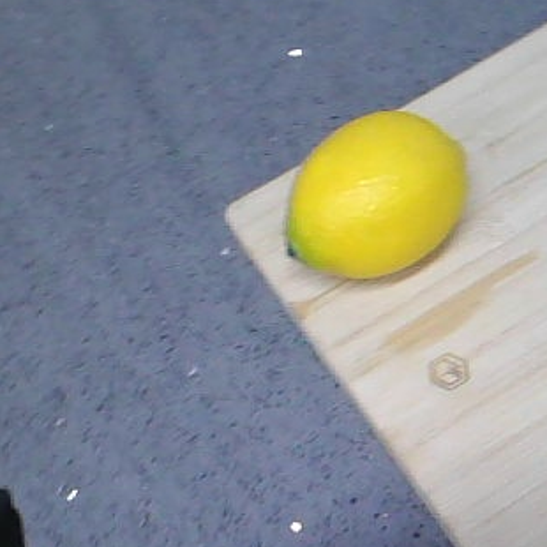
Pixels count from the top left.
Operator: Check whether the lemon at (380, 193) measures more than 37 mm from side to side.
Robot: yep
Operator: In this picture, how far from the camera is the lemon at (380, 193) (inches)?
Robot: The camera is 13.8 in from the lemon at (380, 193).
